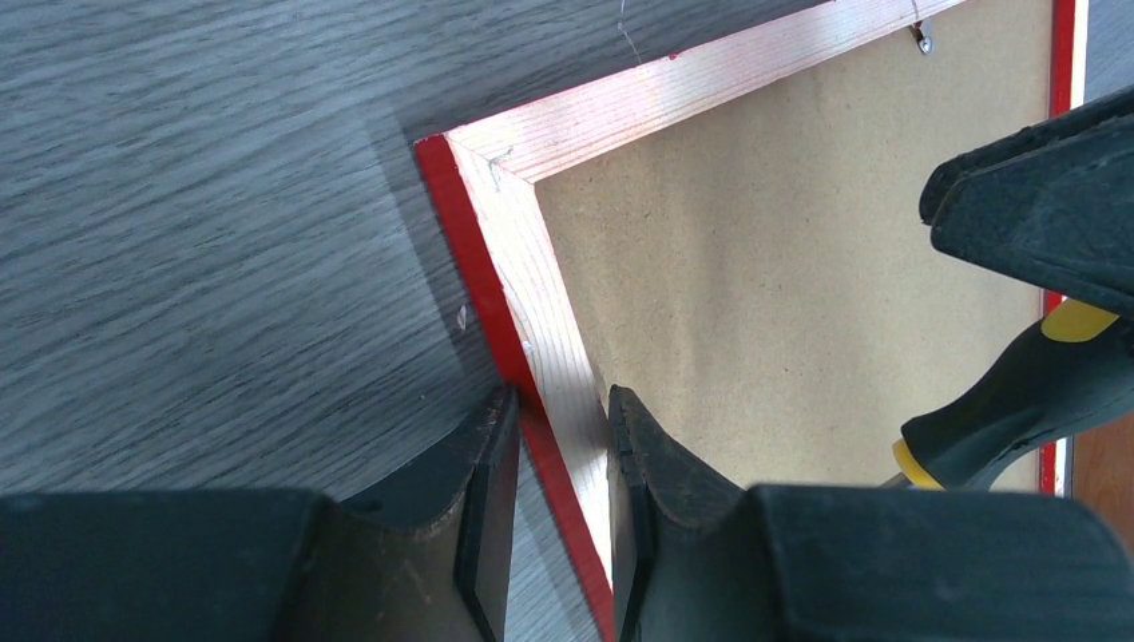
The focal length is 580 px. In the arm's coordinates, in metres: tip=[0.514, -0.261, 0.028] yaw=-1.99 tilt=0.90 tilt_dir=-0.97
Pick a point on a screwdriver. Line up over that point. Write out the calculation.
Screwdriver: at (1053, 391)
Where the gripper would land: (556, 393)
Gap right in the picture ≈ 0.059 m
Gap up in the picture ≈ 0.011 m
Picture right, in the arm's axes = (cos(yaw), sin(yaw)) = (cos(-1.99), sin(-1.99)) = (-0.407, -0.913)
Picture up, in the arm's axes = (-sin(yaw), cos(yaw)) = (0.913, -0.407)
Move = gap right × picture right + gap up × picture up = 0.059 × (-0.407, -0.913) + 0.011 × (0.913, -0.407) = (-0.014, -0.058) m
Target = tip + move = (0.514, -0.261) + (-0.014, -0.058) = (0.500, -0.319) m
Distance to move = √((-0.014)² + (-0.058)²) = 0.060 m
Lined up to begin with (within 0.02 m)? 0.060 ≥ 0.02, so no
